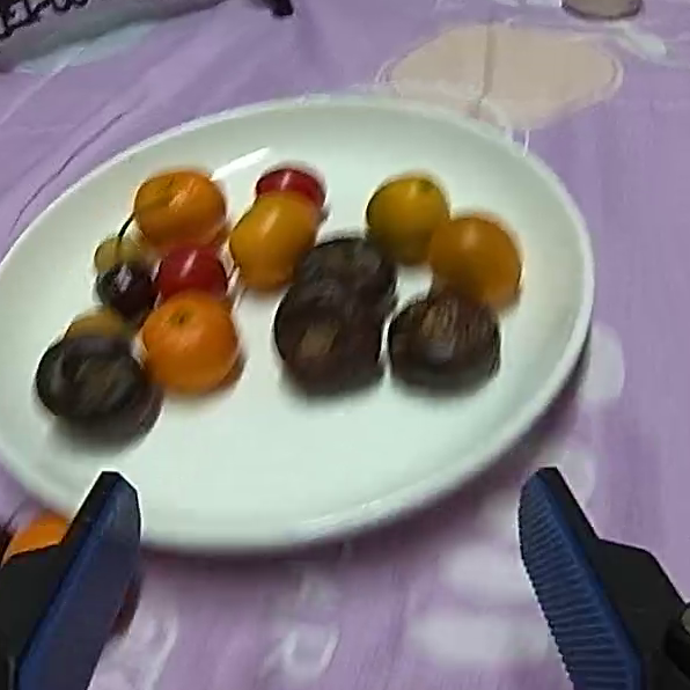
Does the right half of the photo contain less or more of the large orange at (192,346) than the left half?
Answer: less
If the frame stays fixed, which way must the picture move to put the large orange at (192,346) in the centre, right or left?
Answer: right
